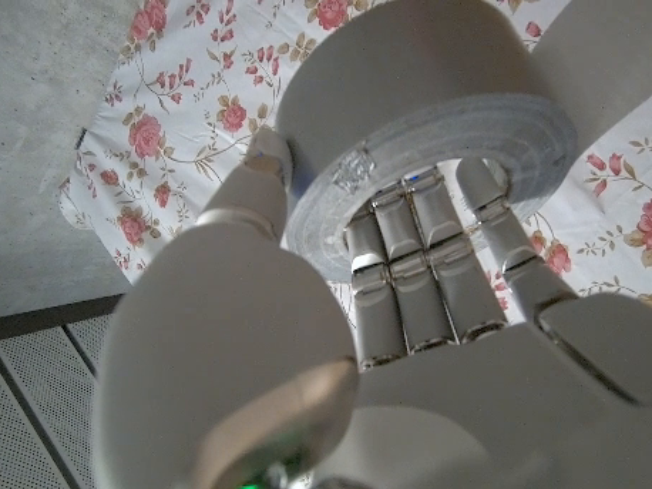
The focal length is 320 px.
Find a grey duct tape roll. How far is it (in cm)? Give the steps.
Pixel: (410, 94)
Endpoints: (295, 167), (538, 81)
Span in the image = √((538 − 295)² + (167 − 81)²) = 258 px
True span ≈ 8.0 cm
Distance = focal length × true span / span in the image = 320 × 8.0 / 258 = 9.9 cm
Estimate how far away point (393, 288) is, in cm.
11.2
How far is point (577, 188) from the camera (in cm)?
37.3
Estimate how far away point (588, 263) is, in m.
0.37
